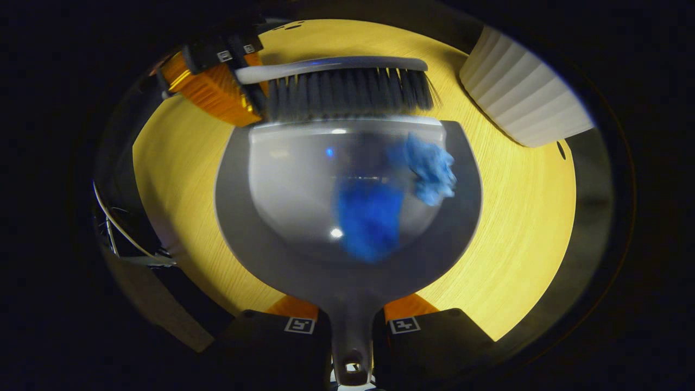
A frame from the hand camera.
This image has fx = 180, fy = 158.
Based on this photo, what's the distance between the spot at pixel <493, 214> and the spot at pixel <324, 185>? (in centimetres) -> The distance of the spot at pixel <493, 214> from the spot at pixel <324, 185> is about 18.2 cm.
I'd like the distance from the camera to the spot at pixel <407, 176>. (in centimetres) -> The z-distance from the camera to the spot at pixel <407, 176> is 14.6 cm.
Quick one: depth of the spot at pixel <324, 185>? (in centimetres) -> From where the picture was taken, the spot at pixel <324, 185> is about 15.1 cm away.
